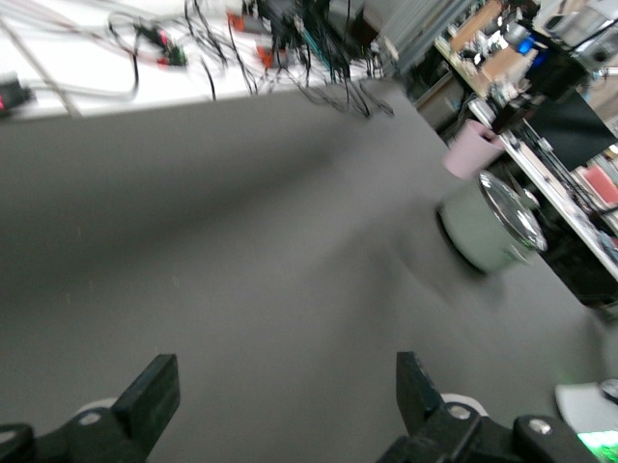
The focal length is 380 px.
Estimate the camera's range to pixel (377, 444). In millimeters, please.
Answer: 478 millimeters.
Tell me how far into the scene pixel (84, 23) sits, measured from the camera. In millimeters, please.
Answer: 575 millimeters.
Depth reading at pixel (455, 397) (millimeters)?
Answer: 625 millimeters.
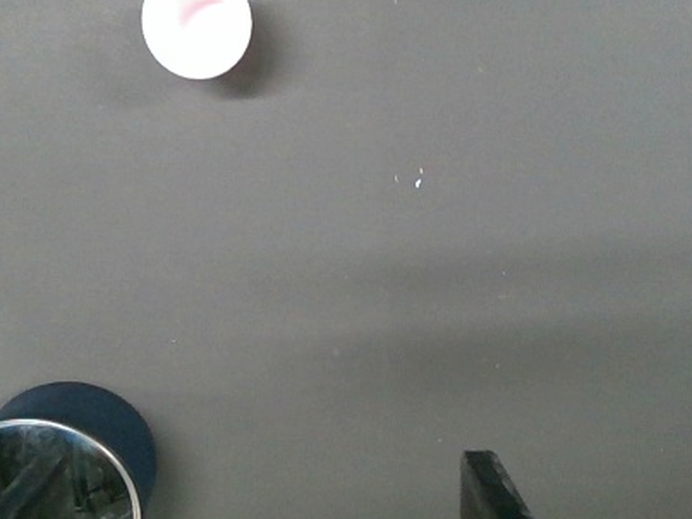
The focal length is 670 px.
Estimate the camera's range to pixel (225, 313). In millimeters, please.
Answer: 588 millimeters.
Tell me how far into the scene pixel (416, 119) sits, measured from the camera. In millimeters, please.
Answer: 559 millimeters.
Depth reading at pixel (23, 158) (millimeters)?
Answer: 544 millimeters.
